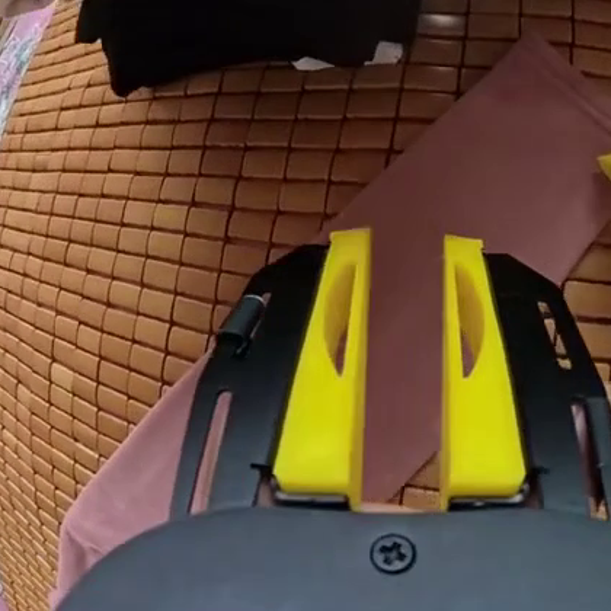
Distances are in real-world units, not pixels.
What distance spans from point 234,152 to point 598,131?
30.5cm

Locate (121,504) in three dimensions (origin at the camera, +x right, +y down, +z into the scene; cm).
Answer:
(-19.8, 20.8, 39.4)

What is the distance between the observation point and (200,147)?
372 mm

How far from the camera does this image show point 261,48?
30.8 cm

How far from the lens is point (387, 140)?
29.4cm

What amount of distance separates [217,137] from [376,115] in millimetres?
153

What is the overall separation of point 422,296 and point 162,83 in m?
0.34

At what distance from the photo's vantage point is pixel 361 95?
0.30 meters

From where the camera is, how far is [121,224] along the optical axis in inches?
16.20

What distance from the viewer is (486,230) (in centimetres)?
26.4

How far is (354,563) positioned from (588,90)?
0.33 metres

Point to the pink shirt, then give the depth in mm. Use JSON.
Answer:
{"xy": [492, 160], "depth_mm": 261}

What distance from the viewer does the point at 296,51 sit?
30.4 cm

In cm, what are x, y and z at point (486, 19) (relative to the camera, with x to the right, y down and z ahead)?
(14.2, -23.8, 26.2)

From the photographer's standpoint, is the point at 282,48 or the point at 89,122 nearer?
the point at 282,48

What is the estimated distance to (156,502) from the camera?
378 millimetres

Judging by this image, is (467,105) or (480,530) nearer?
(480,530)

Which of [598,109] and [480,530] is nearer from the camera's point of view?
[480,530]

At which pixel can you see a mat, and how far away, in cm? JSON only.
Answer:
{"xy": [143, 204], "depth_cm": 39.6}
